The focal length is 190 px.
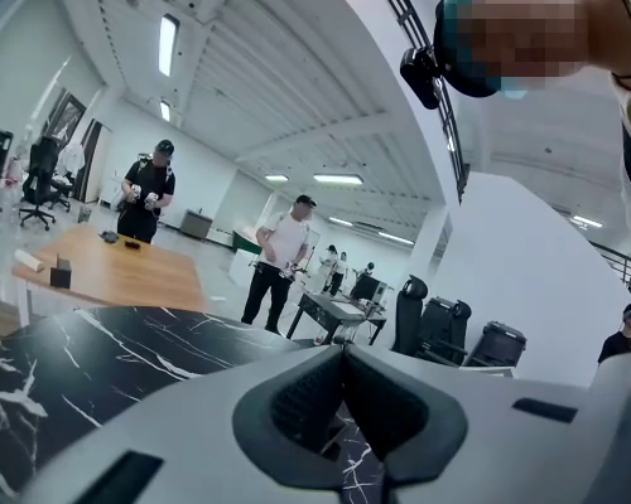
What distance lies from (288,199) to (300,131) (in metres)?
3.54

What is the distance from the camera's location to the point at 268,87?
6.919ft

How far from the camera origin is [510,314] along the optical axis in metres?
2.01

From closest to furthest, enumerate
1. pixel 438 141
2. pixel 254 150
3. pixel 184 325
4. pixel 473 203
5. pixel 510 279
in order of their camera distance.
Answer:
1. pixel 184 325
2. pixel 438 141
3. pixel 510 279
4. pixel 473 203
5. pixel 254 150

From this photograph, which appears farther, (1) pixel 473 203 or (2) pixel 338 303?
(1) pixel 473 203

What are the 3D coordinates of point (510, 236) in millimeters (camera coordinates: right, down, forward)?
(3315, -282, 2285)

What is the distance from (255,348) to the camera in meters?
0.49

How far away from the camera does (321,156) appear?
352.7cm

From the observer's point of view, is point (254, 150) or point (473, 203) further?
point (254, 150)

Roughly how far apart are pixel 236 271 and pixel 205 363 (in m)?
4.19

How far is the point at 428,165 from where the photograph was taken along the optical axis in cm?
190.0

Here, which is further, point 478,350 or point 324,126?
point 324,126

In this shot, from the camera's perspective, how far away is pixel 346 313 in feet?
6.11

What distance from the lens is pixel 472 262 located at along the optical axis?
2.65 metres

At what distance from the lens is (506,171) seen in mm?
3651

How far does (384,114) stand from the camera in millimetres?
1748

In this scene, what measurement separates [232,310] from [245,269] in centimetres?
143.8

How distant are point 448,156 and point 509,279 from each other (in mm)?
2224

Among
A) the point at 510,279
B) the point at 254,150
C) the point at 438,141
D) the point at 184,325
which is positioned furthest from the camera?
the point at 254,150

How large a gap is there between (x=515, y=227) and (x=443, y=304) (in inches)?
81.73

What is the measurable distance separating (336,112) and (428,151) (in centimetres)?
127.3

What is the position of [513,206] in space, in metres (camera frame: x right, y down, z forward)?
(3.531, -0.862, 2.335)

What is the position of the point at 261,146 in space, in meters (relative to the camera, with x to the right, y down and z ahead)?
(-1.316, -2.482, 4.190)
